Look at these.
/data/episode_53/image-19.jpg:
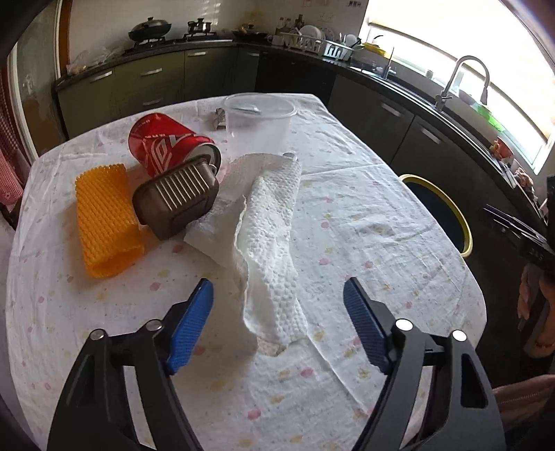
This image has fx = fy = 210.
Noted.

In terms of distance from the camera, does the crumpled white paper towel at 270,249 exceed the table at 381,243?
No.
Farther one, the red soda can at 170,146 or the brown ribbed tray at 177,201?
The red soda can.
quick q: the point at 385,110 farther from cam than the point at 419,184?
Yes.
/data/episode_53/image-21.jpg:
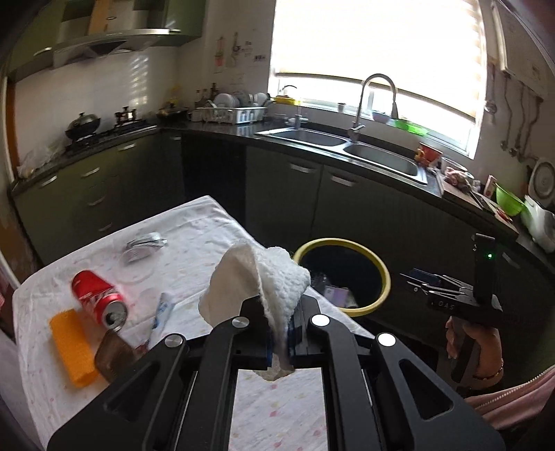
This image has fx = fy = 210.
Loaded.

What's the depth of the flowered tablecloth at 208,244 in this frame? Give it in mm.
429 millimeters.
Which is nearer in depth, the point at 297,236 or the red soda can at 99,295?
The red soda can at 99,295.
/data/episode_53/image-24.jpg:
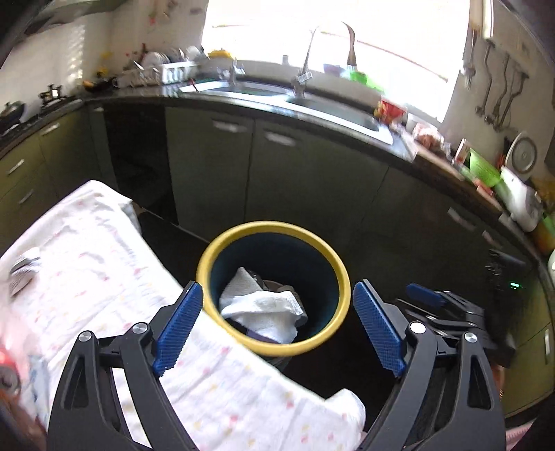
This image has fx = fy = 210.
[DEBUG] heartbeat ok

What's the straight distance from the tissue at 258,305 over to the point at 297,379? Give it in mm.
625 millimeters.
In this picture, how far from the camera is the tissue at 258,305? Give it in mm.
313 millimeters.
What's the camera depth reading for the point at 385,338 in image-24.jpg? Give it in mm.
72 millimeters.
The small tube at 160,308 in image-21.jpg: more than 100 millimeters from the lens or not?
Yes.
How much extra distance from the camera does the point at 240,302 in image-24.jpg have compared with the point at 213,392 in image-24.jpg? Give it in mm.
167 millimeters.
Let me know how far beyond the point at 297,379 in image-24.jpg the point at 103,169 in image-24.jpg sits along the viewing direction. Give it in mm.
427 millimeters.
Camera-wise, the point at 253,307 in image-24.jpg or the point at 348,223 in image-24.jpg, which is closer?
The point at 253,307 in image-24.jpg.
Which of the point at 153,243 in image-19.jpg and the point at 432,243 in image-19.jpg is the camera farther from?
The point at 432,243 in image-19.jpg.
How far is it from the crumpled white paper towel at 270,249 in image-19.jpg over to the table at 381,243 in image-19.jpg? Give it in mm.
143 millimeters.
